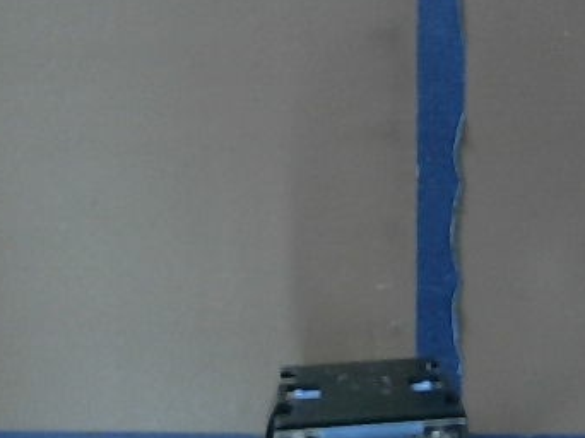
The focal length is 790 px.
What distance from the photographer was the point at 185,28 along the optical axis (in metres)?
0.166

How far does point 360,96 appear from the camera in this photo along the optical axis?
0.164 metres

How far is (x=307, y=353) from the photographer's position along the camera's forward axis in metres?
0.173

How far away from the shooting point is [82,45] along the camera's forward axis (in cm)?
16.9

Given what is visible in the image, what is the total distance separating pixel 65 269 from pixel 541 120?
0.106 m

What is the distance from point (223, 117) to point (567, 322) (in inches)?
3.32

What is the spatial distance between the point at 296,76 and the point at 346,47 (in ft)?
0.039

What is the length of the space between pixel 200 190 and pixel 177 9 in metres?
0.038

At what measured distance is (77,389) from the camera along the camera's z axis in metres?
0.179

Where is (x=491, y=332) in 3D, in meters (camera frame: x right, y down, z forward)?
(0.042, 0.024, 0.168)

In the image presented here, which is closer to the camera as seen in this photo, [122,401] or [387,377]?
[387,377]

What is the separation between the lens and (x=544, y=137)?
16.2 centimetres

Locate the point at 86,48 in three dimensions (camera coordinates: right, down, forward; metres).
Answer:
(-0.044, -0.036, 0.169)

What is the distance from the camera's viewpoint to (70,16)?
0.168 metres

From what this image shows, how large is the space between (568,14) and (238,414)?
0.359 feet

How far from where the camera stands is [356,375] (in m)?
0.159

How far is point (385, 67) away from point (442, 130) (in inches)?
0.69

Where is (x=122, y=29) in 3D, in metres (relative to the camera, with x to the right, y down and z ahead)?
(-0.036, -0.040, 0.168)

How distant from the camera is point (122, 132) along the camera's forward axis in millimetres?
171
